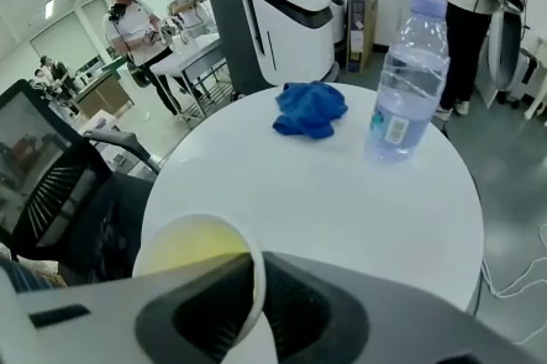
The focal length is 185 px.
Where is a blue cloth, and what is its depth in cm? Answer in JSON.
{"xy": [308, 109], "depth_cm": 26.2}
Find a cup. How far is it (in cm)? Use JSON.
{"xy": [190, 253], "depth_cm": 11.9}
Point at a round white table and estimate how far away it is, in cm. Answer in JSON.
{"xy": [348, 206], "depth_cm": 19.8}
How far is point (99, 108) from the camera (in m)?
2.294
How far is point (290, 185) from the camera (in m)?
0.237
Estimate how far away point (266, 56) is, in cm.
100.2
